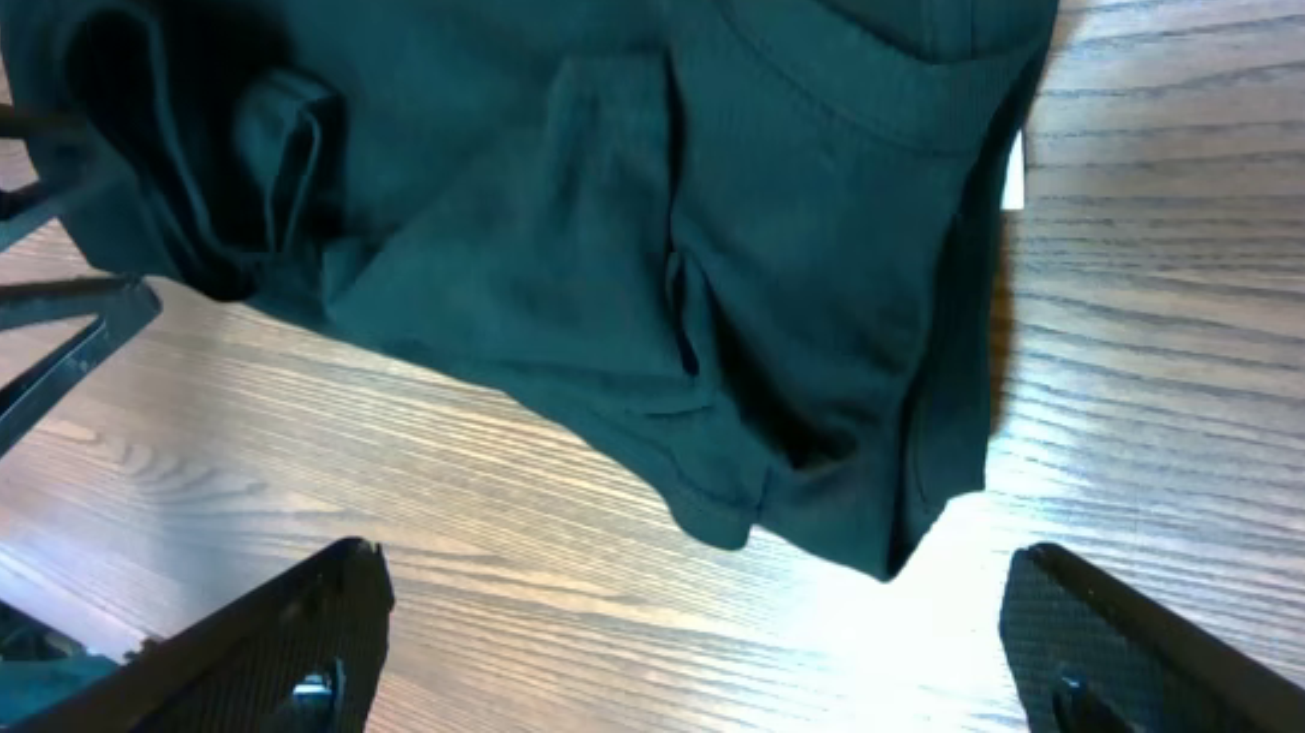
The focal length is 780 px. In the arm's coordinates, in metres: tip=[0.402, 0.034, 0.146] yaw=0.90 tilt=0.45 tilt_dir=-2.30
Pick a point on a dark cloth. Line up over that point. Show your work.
Dark cloth: pixel (609, 183)
Going straight down, the gripper lands at: (916, 252)
Offset right in the image: about -0.091 m
Offset up in the image: about 0.009 m
Image right, in the arm's axes = (cos(yaw), sin(yaw)) = (cos(0.90), sin(0.90)) = (0.622, 0.783)
Image up, in the arm's axes = (-sin(yaw), cos(yaw)) = (-0.783, 0.622)
Move = offset right * image right + offset up * image up = -0.091 * (0.622, 0.783) + 0.009 * (-0.783, 0.622) = (-0.064, -0.066) m
Goal = tip + move = (0.402, 0.034) + (-0.064, -0.066) = (0.338, -0.032) m
Distance to move = sqrt((-0.064)^2 + (-0.066)^2) = 0.092 m
Lined up already (within 0.02 m)? 0.092 >= 0.02, so no
